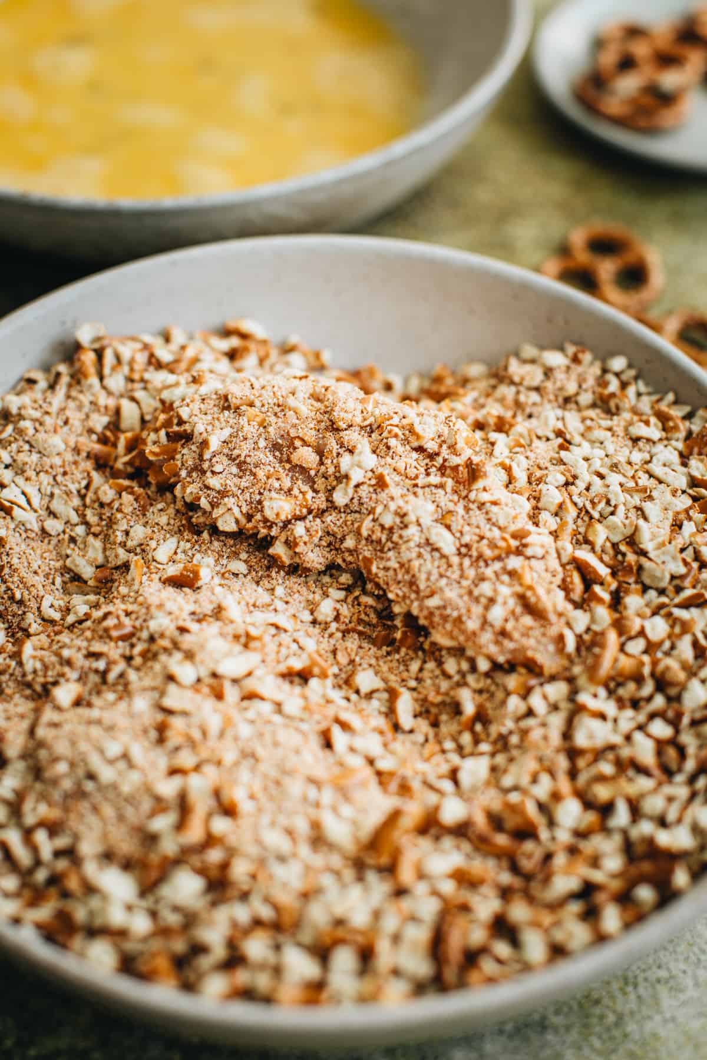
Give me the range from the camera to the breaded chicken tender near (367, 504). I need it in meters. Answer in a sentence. The depth of the breaded chicken tender near (367, 504) is 0.333 m.
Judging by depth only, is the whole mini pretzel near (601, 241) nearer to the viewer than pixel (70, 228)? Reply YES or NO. NO
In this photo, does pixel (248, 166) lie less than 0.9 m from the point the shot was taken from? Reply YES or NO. YES
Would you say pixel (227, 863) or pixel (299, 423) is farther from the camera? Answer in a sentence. Between pixel (227, 863) and pixel (299, 423), the more distant from the lens is pixel (299, 423).
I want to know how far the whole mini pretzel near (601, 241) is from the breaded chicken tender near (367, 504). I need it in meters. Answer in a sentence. Measured in 3D, the distance from the whole mini pretzel near (601, 241) to the breaded chicken tender near (367, 504) is 0.186 m.
